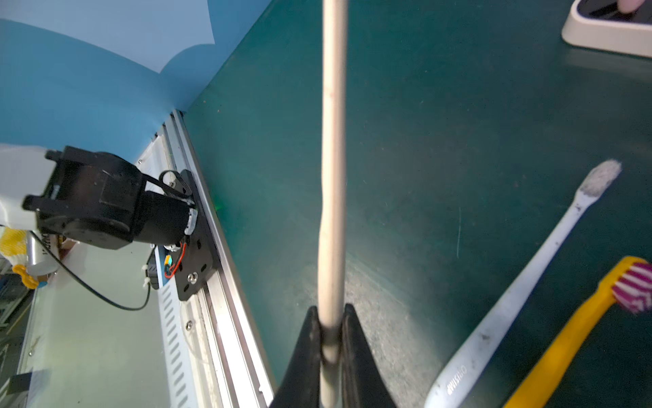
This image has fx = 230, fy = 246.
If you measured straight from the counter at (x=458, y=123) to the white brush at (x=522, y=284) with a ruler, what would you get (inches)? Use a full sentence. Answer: distance from the counter at (x=458, y=123) to the white brush at (x=522, y=284) is roughly 4.9 inches
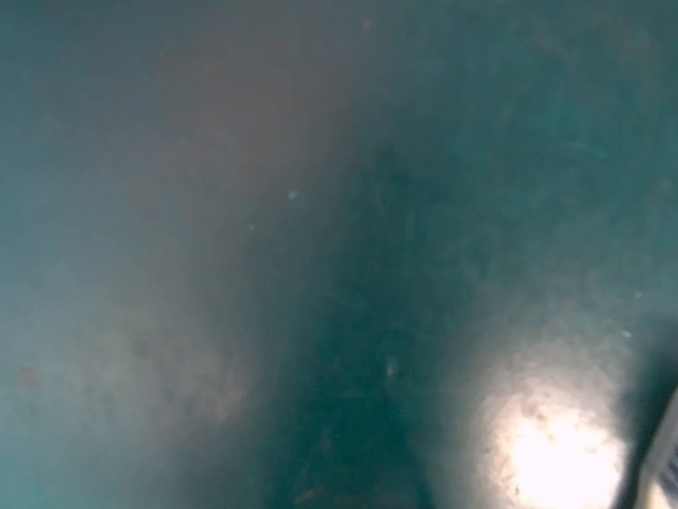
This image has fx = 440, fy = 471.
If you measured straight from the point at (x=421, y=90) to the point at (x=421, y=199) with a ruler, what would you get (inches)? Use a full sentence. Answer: distance from the point at (x=421, y=90) to the point at (x=421, y=199) is roughly 0.6 inches
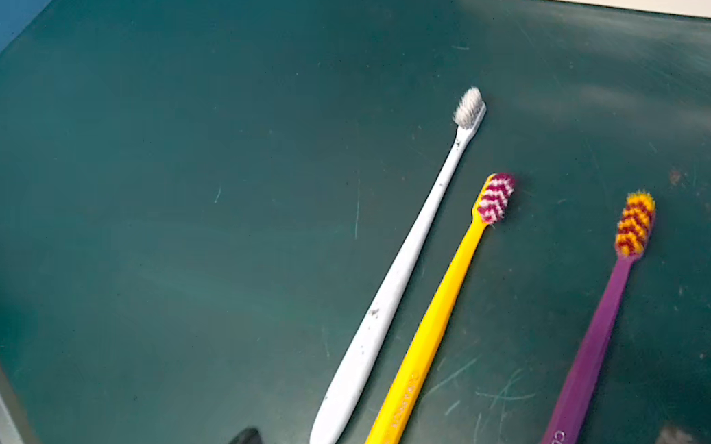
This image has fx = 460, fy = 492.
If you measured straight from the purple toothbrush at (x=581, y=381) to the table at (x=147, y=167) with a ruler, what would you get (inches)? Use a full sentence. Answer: distance from the purple toothbrush at (x=581, y=381) to the table at (x=147, y=167) is roughly 13.0 inches
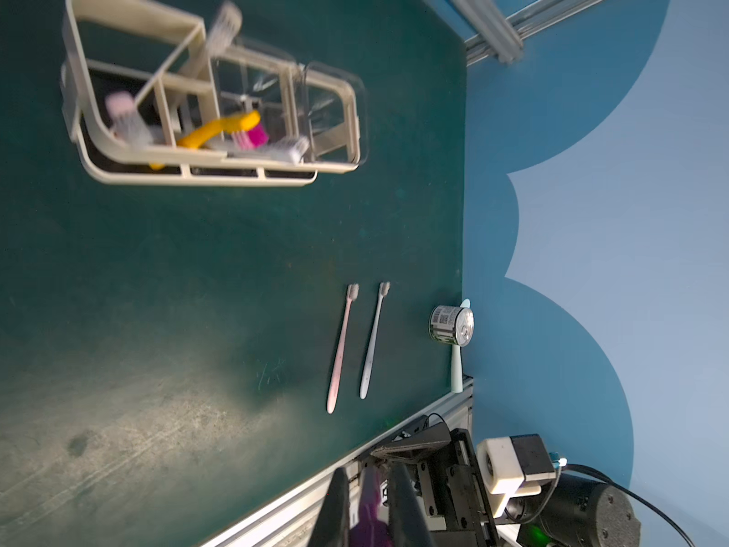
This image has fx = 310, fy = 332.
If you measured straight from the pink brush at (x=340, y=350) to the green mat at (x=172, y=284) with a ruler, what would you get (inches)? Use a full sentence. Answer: distance from the pink brush at (x=340, y=350) to the green mat at (x=172, y=284) is roughly 9.3 inches
